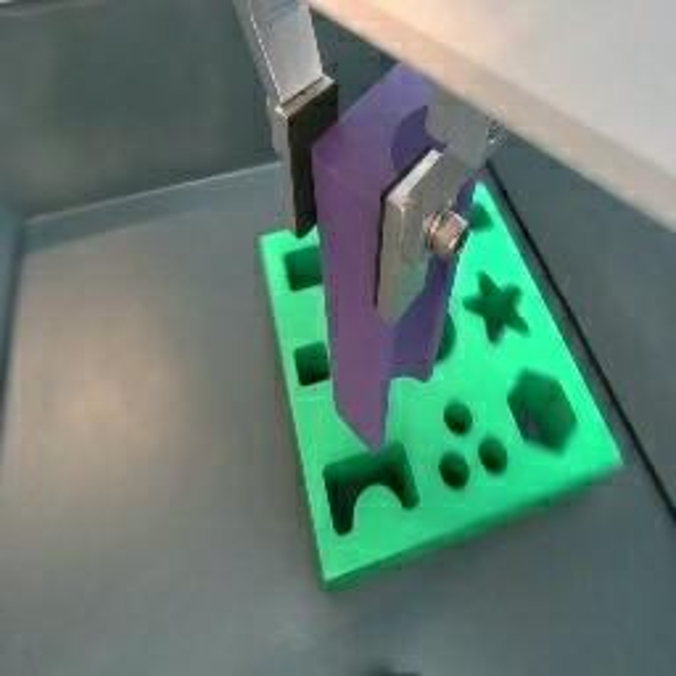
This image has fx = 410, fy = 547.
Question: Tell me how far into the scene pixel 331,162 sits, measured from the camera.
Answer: Somewhere near 13.2 centimetres.

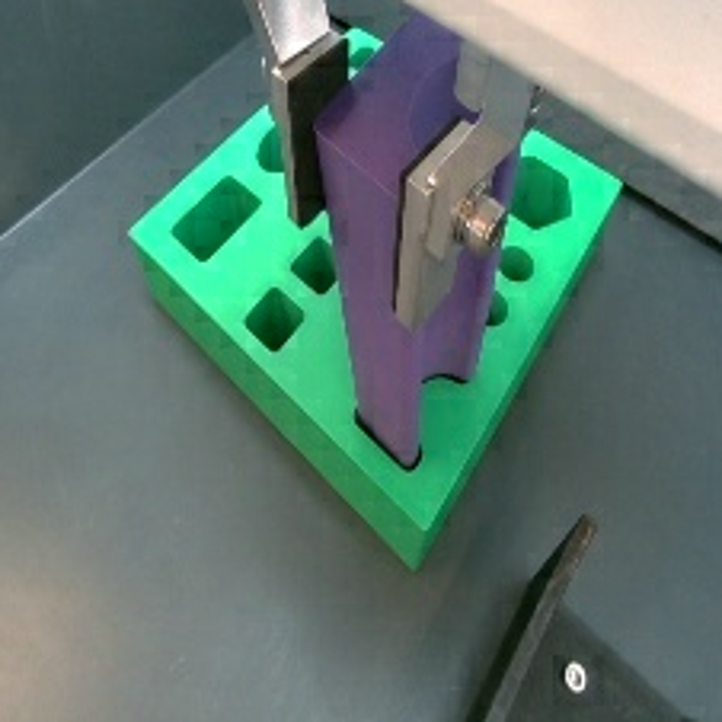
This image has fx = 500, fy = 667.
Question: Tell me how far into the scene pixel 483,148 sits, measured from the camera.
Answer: Somewhere near 12.2 centimetres.

